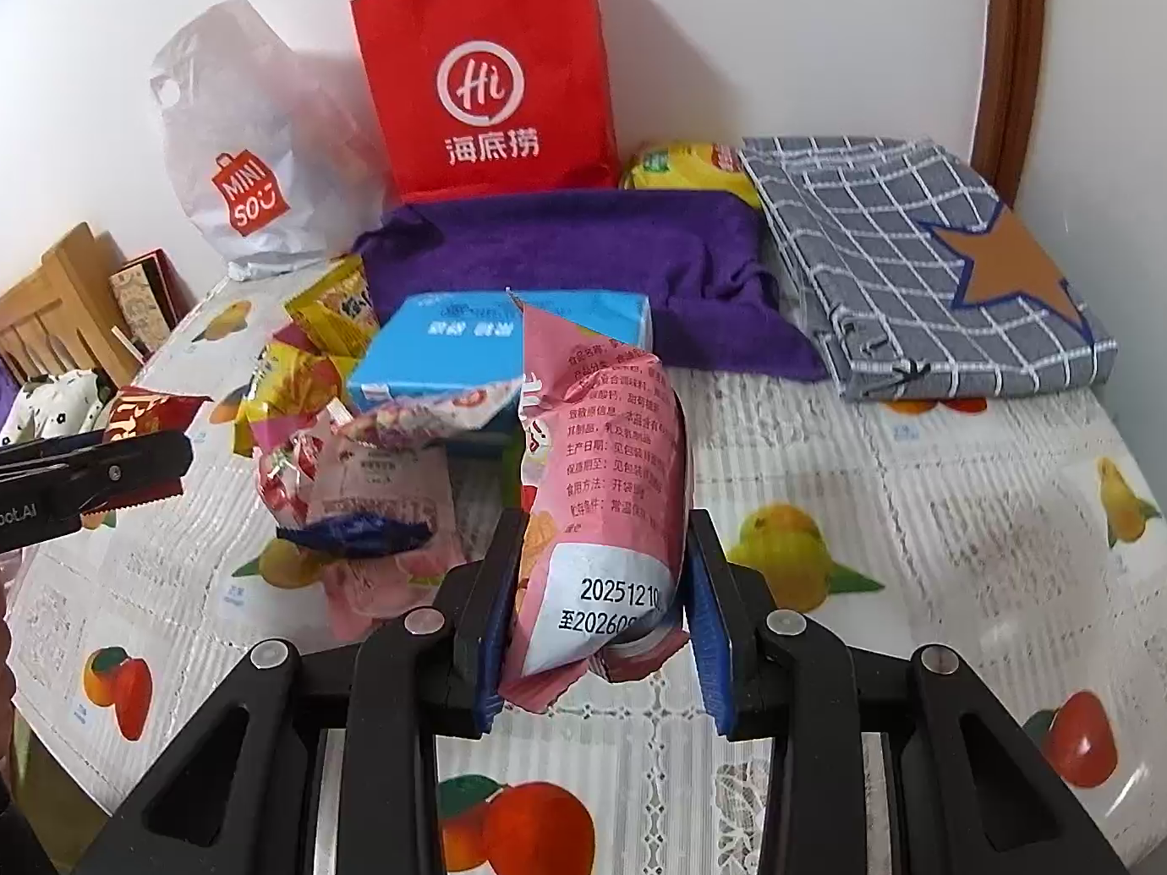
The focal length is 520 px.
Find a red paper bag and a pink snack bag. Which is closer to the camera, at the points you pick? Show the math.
Red paper bag: at (484, 62), depth ≈ 39.3 cm
Pink snack bag: at (601, 470), depth ≈ 9.6 cm
Compare the depths: 9.6 < 39.3
Closer: pink snack bag
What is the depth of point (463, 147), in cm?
45.5
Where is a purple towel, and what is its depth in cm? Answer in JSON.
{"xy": [681, 248], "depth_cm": 42.2}
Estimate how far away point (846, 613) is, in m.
0.195
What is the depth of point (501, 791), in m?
0.154
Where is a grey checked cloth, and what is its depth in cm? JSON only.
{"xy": [855, 210], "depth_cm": 41.8}
